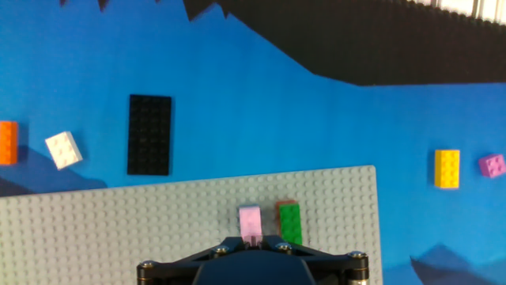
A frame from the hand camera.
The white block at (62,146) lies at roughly 284 millimetres from the camera.
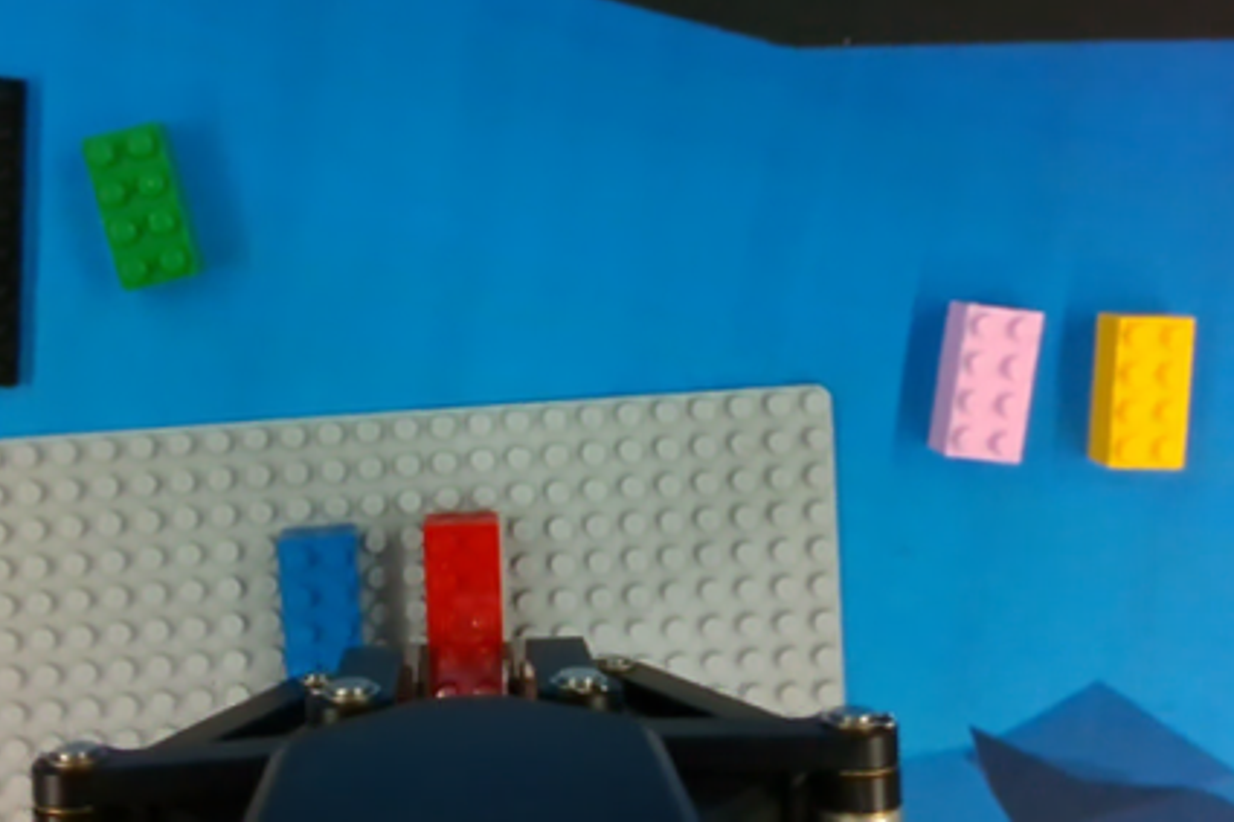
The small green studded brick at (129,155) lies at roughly 267 millimetres from the camera.
